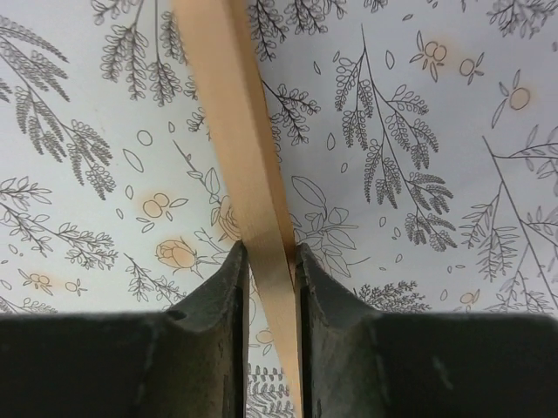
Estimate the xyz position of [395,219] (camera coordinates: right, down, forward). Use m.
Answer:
(0.055, 0.004, 0.160)

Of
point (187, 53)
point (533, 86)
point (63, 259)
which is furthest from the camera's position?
point (63, 259)

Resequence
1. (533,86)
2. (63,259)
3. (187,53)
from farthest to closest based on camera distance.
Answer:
(63,259), (533,86), (187,53)

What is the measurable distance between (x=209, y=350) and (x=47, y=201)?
126 mm

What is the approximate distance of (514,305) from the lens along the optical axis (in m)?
0.193

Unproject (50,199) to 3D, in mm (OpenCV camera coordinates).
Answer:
(-98, -5, 146)

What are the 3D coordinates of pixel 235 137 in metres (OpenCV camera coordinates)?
(-0.015, -0.026, 0.122)

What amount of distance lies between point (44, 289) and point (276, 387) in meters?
0.146

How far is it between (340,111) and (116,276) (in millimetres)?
131

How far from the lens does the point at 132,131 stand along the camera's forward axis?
0.134 metres

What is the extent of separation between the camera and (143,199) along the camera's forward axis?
149 mm

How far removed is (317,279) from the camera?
3.97 inches

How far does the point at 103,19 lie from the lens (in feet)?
0.378

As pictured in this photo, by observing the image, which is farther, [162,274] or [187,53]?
[162,274]

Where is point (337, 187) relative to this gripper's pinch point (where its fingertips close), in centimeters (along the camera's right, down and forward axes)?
(2.9, -2.8, 0.1)

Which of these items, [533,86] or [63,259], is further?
[63,259]

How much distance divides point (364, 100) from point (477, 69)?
1.74 inches

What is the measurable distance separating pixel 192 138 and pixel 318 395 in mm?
102

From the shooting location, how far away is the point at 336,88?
130 millimetres

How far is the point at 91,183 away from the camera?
0.472 feet

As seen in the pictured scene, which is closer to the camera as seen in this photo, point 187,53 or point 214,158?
point 187,53

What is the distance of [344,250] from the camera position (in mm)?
167

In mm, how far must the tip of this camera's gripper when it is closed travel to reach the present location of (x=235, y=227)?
22

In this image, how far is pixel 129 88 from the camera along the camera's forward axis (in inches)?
4.98

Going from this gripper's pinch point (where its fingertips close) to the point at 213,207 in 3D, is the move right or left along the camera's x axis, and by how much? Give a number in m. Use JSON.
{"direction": "left", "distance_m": 0.027}

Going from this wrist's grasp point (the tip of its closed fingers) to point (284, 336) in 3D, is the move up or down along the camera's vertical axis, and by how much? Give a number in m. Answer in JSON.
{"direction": "down", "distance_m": 0.047}

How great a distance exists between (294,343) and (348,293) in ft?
0.323
